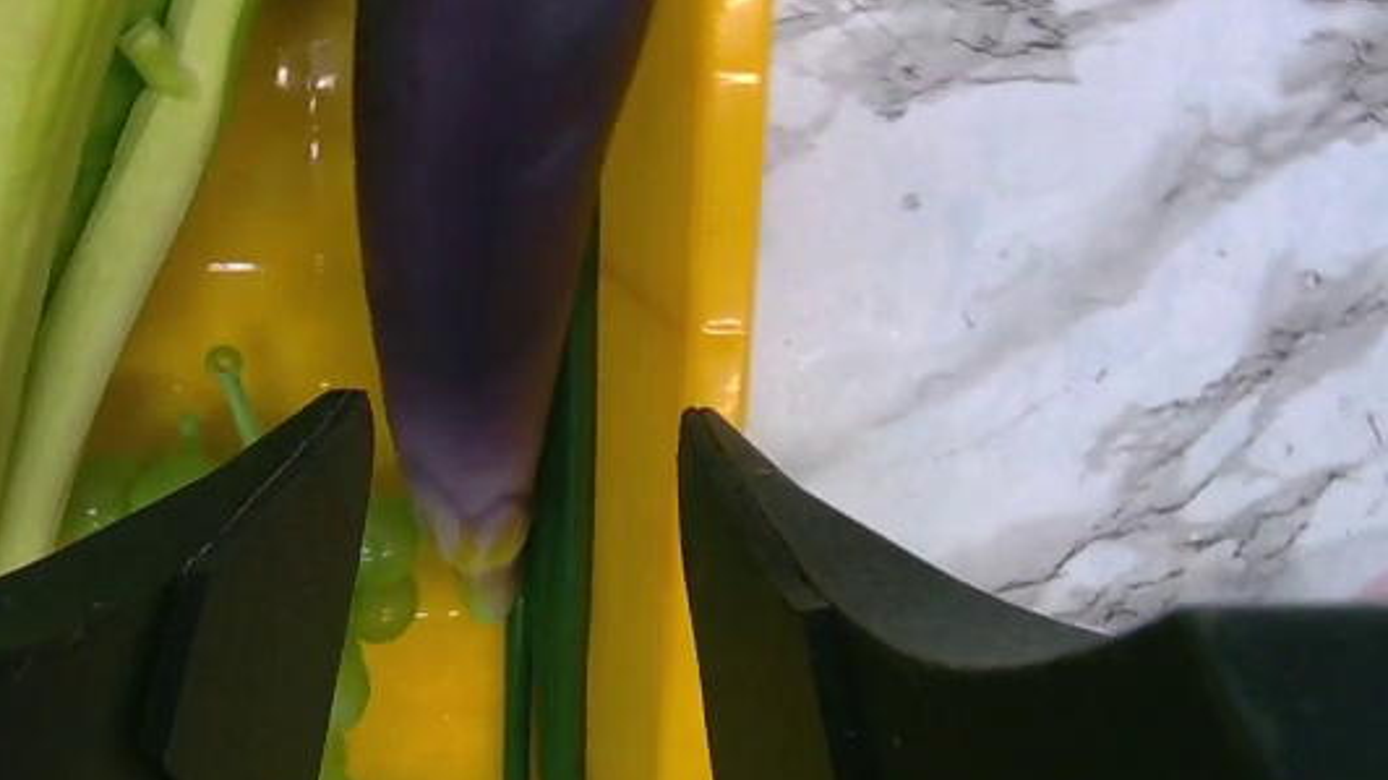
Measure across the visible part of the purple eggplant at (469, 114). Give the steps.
Real span ≈ 4.1 cm
Endpoints: (357, 91), (610, 143)
Span in the image = √((610 - 357)² + (143 - 91)²) = 258 px
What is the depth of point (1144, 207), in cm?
24.5
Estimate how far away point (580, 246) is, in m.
0.178
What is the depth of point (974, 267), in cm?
24.1
